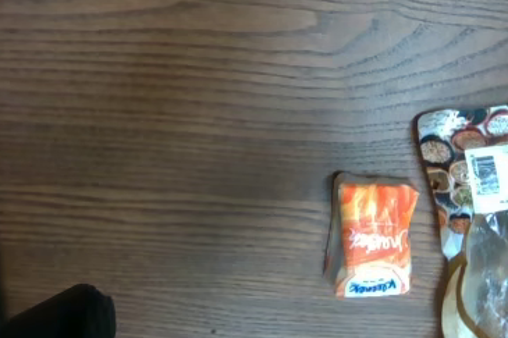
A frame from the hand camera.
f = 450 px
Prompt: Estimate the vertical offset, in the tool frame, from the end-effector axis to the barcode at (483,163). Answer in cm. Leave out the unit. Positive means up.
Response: -5.6

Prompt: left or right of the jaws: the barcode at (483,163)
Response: right

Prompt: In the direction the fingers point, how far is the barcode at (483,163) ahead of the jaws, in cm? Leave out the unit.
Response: 17.5

